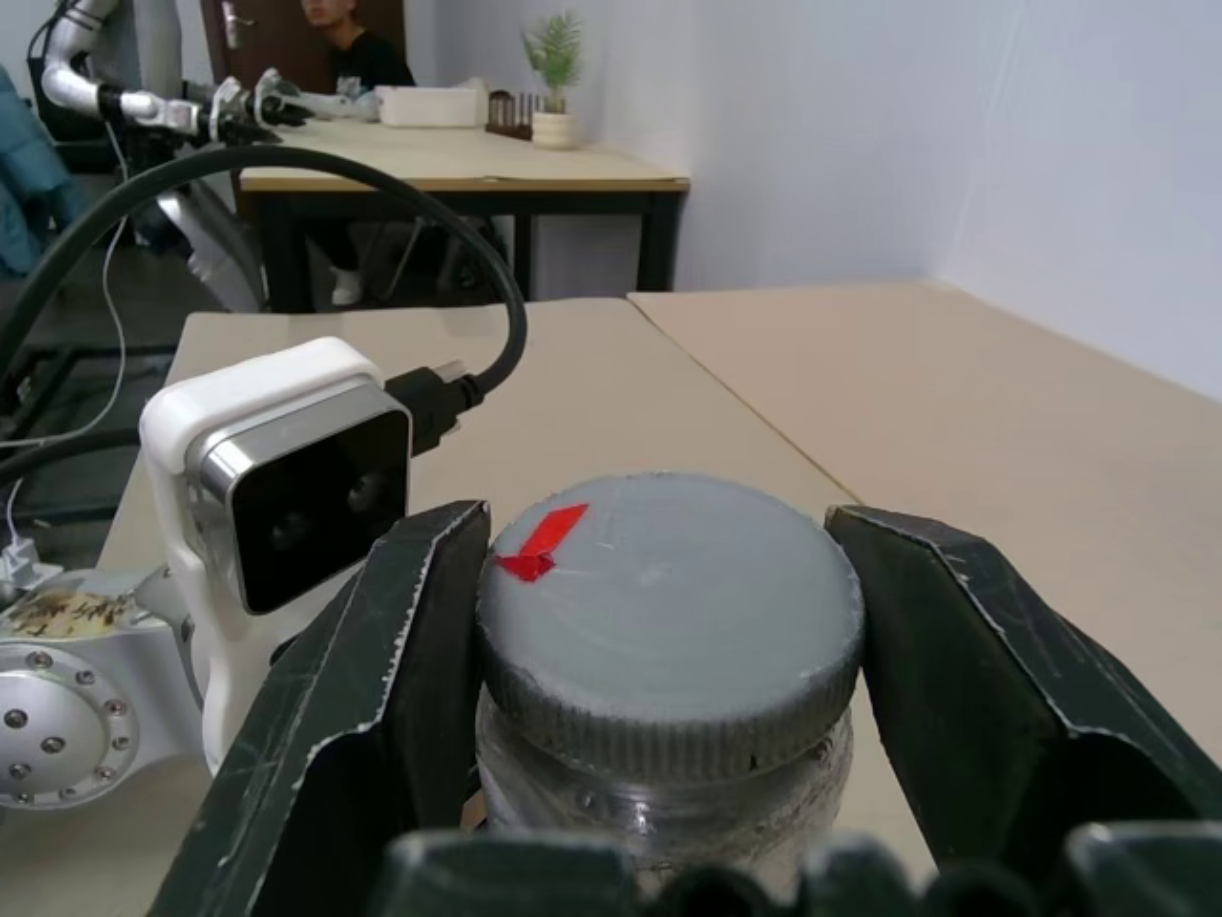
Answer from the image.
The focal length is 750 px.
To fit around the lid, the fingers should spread 4.3 centimetres.
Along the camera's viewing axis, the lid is 8.2 centimetres out.
